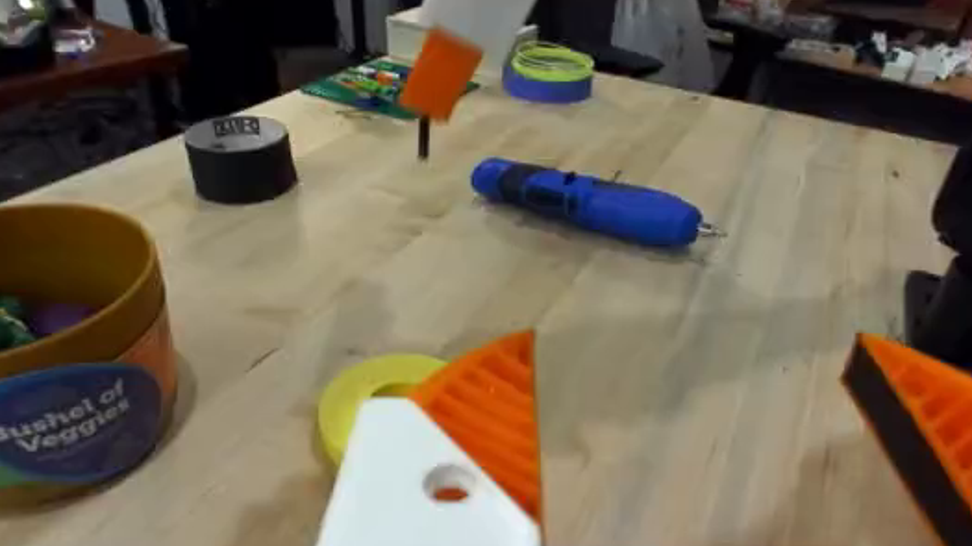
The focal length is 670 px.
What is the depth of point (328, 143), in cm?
69.9
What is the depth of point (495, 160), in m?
0.609
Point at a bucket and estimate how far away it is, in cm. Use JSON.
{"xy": [60, 374], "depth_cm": 28.1}
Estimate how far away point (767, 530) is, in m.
0.345
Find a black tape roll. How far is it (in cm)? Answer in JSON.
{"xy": [237, 156], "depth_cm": 56.0}
